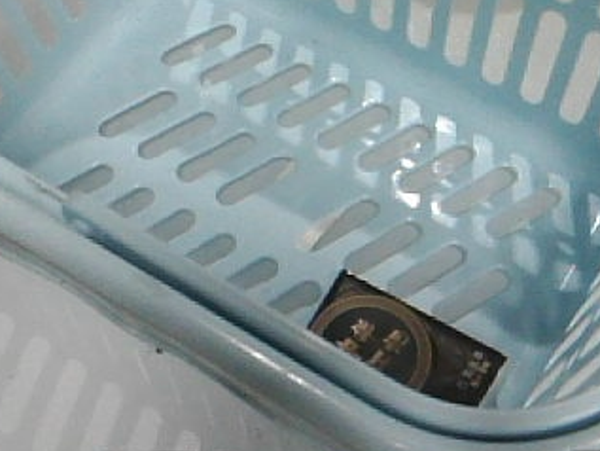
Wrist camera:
Length of the straight line joining point x=489, y=347 and point x=195, y=419? In cm, please. Reply in plain English.
Measured point to point, point x=489, y=347 and point x=195, y=419 are 12.2 cm apart.
Is point x=476, y=252 less than 21 cm from the camera?
no
How far is it from point x=97, y=353 over to point x=513, y=273? In cm, please. Reply in plain English.
The Euclidean distance from point x=97, y=353 to point x=513, y=273 measures 17.8 cm.
What distance separates point x=195, y=419 from the camera? In cm, please. Reply in plain English.
Point x=195, y=419 appears at a camera distance of 37.7 cm.
How far does point x=52, y=271 lie from the point of view of this shot? In cm, please. Reply in plain English.
The photo places point x=52, y=271 at a depth of 21.4 cm.
If I'm looking through this camera, how far away is point x=432, y=141? In cm, please. Reply in plain English.
Point x=432, y=141 is at a depth of 42.3 cm.
